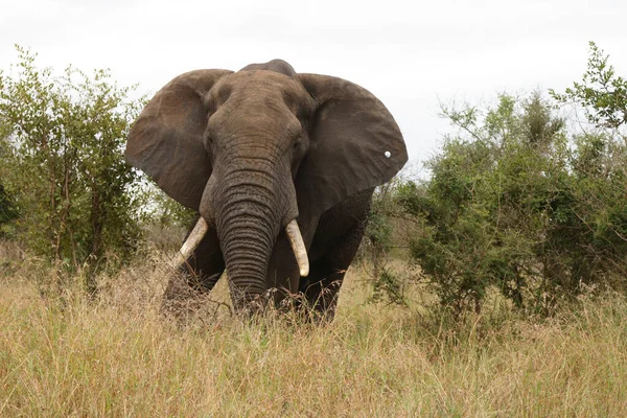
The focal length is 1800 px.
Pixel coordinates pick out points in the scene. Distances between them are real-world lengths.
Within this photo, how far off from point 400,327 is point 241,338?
3797mm

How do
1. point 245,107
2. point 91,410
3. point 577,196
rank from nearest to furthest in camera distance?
point 91,410 < point 245,107 < point 577,196

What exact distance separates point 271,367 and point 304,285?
8791 mm

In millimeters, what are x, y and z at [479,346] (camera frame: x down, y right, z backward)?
(1091, 1315, -14297)

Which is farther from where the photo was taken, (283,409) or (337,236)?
(337,236)

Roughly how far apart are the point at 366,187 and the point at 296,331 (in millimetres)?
3793

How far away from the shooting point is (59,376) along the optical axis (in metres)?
9.07

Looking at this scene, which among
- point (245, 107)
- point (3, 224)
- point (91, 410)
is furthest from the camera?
point (3, 224)

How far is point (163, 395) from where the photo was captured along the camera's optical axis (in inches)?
343

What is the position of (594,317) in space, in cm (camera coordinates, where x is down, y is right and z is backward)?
(91, 236, -1516)

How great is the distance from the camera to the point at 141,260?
18.0 m

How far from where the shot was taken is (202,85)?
16.0 meters

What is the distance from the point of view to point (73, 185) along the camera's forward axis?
1773cm

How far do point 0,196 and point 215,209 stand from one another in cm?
1982

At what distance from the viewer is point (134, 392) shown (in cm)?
904

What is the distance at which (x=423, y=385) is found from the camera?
1020 centimetres

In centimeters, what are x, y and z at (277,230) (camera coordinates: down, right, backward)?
(17, -28, -1398)

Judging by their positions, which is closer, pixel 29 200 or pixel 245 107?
pixel 245 107

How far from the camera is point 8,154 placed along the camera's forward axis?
59.5ft

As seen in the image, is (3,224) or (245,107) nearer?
(245,107)

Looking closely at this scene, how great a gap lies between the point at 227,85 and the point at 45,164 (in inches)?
128

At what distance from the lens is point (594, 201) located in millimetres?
17094

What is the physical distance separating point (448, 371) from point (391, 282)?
15.2 ft
